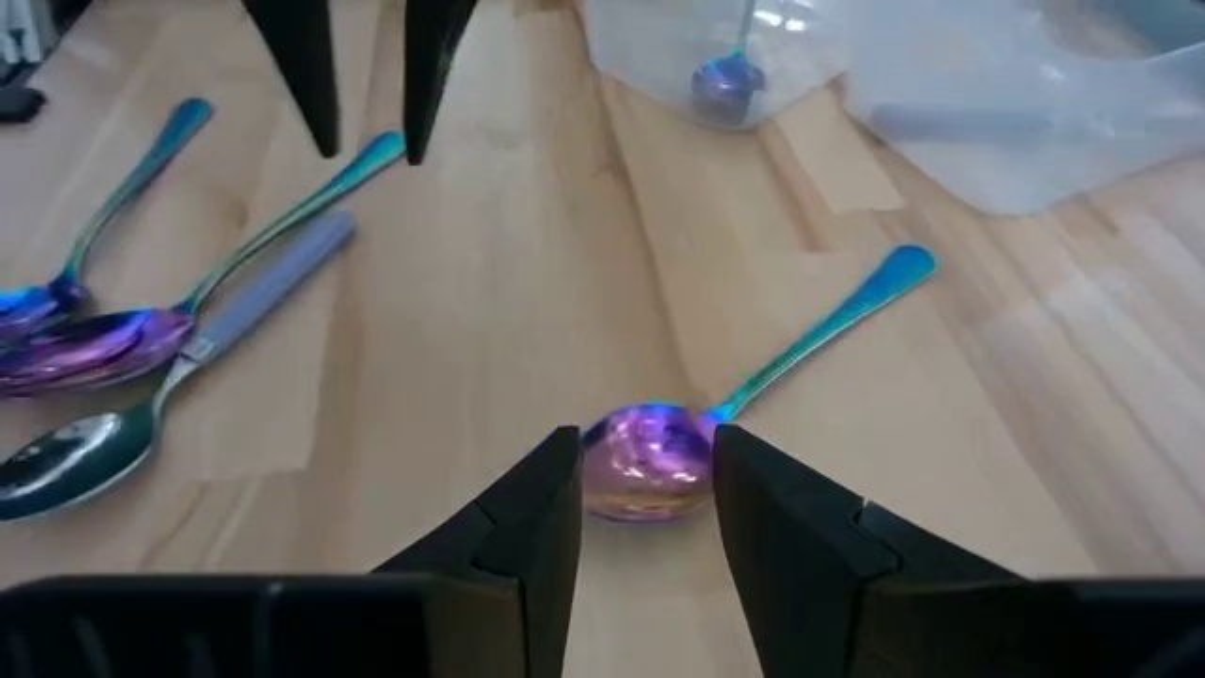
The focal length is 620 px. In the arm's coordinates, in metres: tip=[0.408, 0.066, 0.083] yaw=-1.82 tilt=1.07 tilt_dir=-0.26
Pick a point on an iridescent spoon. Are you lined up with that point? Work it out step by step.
Iridescent spoon: pixel (648, 458)
Spot straight below the gripper: (629, 622)
Offset right in the image ≈ 0.005 m
Offset up in the image ≈ 0.037 m
Image right, in the arm's axes = (cos(yaw), sin(yaw)) = (cos(-1.82), sin(-1.82)) = (-0.247, -0.969)
Image up, in the arm's axes = (-sin(yaw), cos(yaw)) = (0.969, -0.247)
Move = offset right × image right + offset up × image up = 0.005 × (-0.247, -0.969) + 0.037 × (0.969, -0.247) = (0.035, -0.014) m
New position = tip + move = (0.408, 0.066) + (0.035, -0.014) = (0.443, 0.052) m
Distance to move = √(0.035² + (-0.014)²) = 0.038 m
Lined up (within 0.02 m)? 0.038 ≥ 0.02, so no
